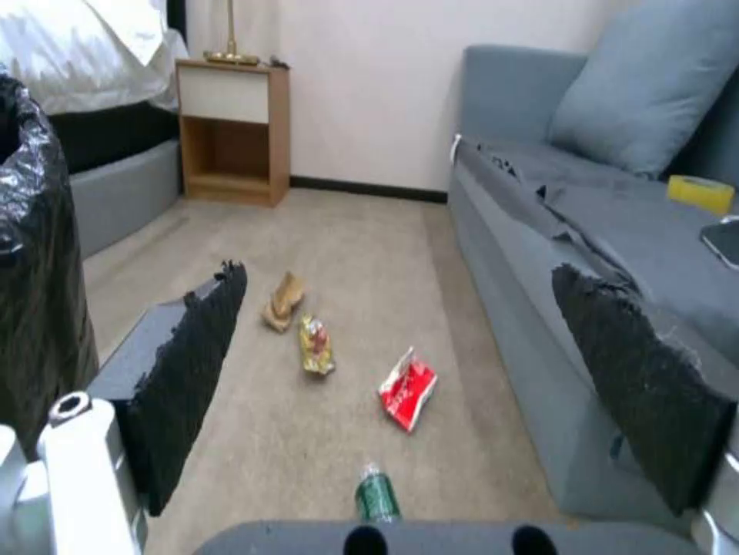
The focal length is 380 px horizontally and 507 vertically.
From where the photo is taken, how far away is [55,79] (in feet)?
3.27

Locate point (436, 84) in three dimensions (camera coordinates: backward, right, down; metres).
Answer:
(-1.812, 0.317, -0.706)

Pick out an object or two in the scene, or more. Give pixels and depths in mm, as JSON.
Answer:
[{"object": "bottle", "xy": [376, 496], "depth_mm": 521}]

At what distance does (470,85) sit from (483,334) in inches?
40.41

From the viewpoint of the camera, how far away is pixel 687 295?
457mm

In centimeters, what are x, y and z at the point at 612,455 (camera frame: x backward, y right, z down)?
(-47.3, 30.7, 16.9)

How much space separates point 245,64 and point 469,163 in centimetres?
99.6

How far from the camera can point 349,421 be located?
2.384 feet

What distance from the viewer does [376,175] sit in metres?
1.95

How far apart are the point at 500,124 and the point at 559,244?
118.8cm

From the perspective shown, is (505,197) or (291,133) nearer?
(505,197)

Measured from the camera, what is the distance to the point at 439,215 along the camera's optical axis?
1791 millimetres

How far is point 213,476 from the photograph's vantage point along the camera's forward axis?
23.81 inches

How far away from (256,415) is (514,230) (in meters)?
0.61

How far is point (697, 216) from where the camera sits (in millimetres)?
768

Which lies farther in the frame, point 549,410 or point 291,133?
point 291,133

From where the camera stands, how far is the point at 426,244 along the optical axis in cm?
149.1

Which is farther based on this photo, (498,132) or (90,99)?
(498,132)
